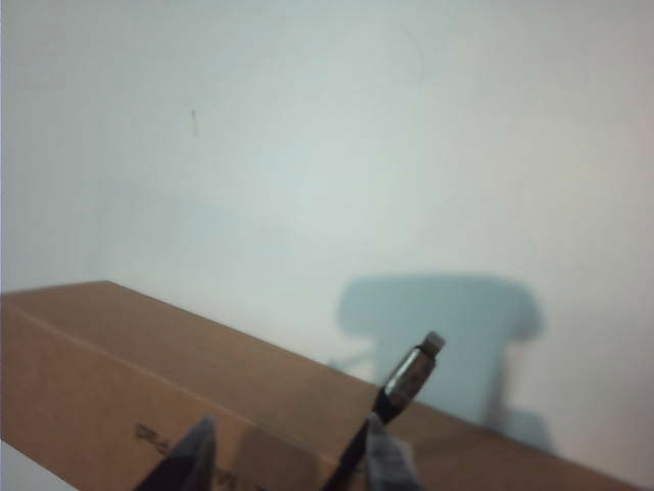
pixel <166, 371> observed depth:
18.4 cm
shallower of pixel <549, 52> and pixel <460, 475>:
pixel <460, 475>
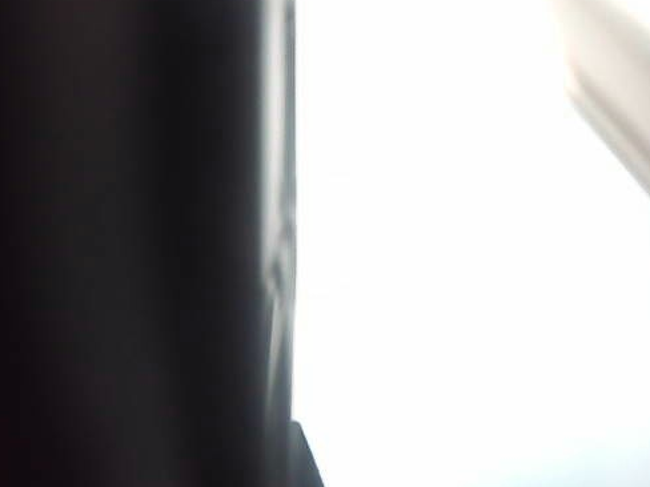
pixel <330, 139> observed depth:
22.2 cm
shallower of pixel <649, 330> and pixel <316, 379>:
pixel <649, 330>
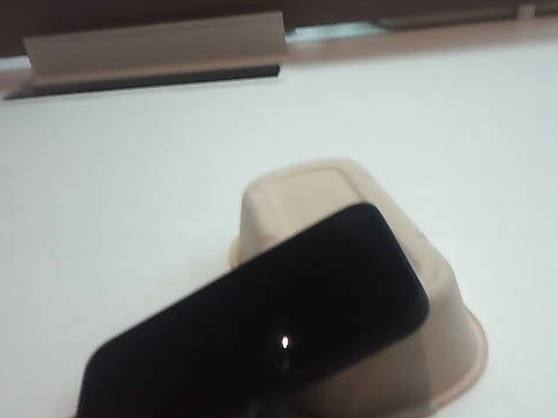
pixel <36, 395> observed depth:
28.8 cm
shallower of pixel <66, 374> and pixel <9, 307>:
pixel <66, 374>
